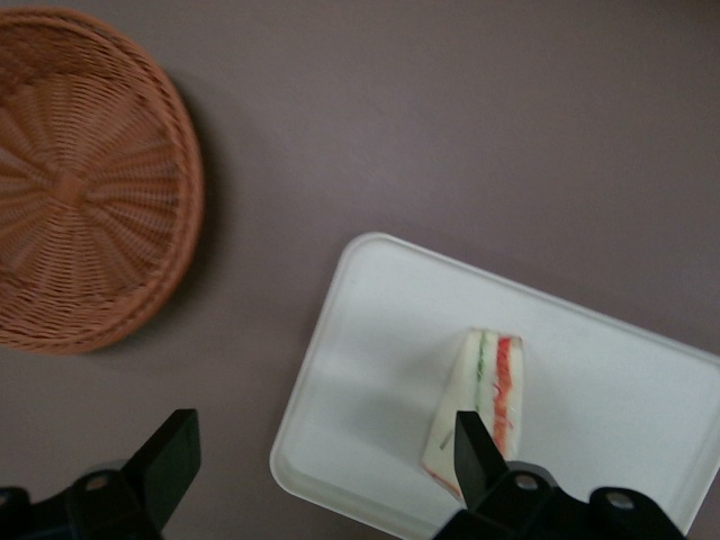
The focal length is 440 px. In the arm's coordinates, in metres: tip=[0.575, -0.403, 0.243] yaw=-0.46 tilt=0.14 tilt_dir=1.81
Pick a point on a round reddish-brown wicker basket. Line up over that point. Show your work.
Round reddish-brown wicker basket: at (101, 171)
Spot straight below the gripper: (373, 317)
Gap right in the image ≈ -0.252 m
Gap up in the image ≈ 0.140 m
Image right, in the arm's axes = (cos(yaw), sin(yaw)) = (cos(-0.46), sin(-0.46)) = (0.896, -0.444)
Image up, in the arm's axes = (-sin(yaw), cos(yaw)) = (0.444, 0.896)
Move = gap right × image right + gap up × image up = -0.252 × (0.896, -0.444) + 0.140 × (0.444, 0.896) = (-0.164, 0.237) m
New position = tip + move = (0.575, -0.403) + (-0.164, 0.237) = (0.411, -0.166) m
Length of the move = √((-0.164)² + 0.237²) = 0.288 m
Lined up already (within 0.02 m)? 0.288 ≥ 0.02, so no
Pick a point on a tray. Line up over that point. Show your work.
Tray: at (621, 407)
Spot straight below the gripper: (373, 317)
Gap right in the image ≈ 0.223 m
Gap up in the image ≈ -0.084 m
Image right, in the arm's axes = (cos(yaw), sin(yaw)) = (cos(-0.46), sin(-0.46)) = (0.896, -0.444)
Image up, in the arm's axes = (-sin(yaw), cos(yaw)) = (0.444, 0.896)
Move = gap right × image right + gap up × image up = 0.223 × (0.896, -0.444) + (-0.084) × (0.444, 0.896) = (0.163, -0.174) m
New position = tip + move = (0.575, -0.403) + (0.163, -0.174) = (0.738, -0.577) m
Length of the move = √(0.163² + (-0.174)²) = 0.238 m
Lined up already (within 0.02 m)? 0.238 ≥ 0.02, so no
